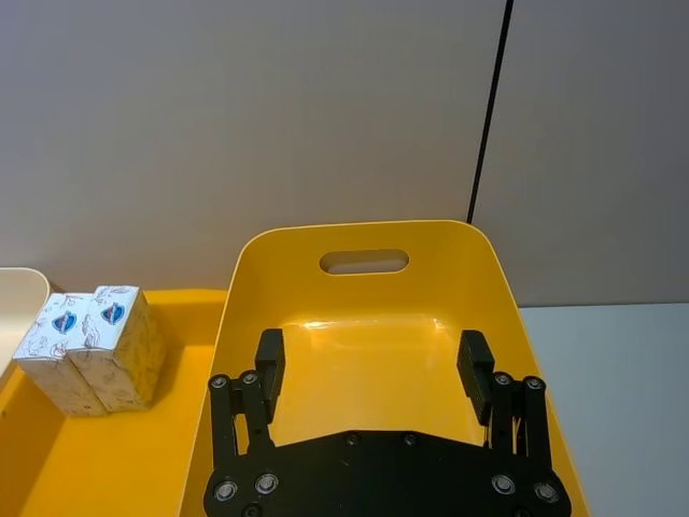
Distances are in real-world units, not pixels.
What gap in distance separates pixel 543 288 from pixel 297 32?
1.044 feet

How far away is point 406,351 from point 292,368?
0.360 feet

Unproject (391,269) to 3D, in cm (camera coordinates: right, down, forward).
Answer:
(4.2, 1.1, 39.7)

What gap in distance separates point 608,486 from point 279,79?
0.375 metres

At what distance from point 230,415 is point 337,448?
4.3 centimetres

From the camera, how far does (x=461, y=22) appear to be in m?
0.243

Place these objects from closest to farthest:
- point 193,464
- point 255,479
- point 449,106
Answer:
point 255,479 → point 193,464 → point 449,106

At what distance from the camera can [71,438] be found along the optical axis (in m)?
0.355

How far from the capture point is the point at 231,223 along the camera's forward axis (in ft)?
1.178

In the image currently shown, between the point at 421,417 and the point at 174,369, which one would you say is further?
the point at 174,369

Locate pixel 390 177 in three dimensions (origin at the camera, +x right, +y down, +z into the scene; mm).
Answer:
(34, -62, 323)

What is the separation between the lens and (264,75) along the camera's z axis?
0.269 metres

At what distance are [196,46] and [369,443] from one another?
249mm

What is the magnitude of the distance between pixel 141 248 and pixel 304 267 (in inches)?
5.82

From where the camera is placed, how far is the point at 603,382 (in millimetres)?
368

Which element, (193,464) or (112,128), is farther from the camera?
(112,128)

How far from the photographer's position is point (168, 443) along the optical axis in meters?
0.351

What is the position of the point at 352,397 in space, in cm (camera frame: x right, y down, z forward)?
(0.6, 12.5, 37.8)

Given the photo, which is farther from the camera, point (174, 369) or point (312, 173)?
point (174, 369)

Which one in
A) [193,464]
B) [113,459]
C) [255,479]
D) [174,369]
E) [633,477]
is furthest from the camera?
[174,369]

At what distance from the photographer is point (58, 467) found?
1.117 feet

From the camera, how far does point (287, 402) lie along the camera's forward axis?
378 millimetres

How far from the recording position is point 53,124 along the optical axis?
294mm
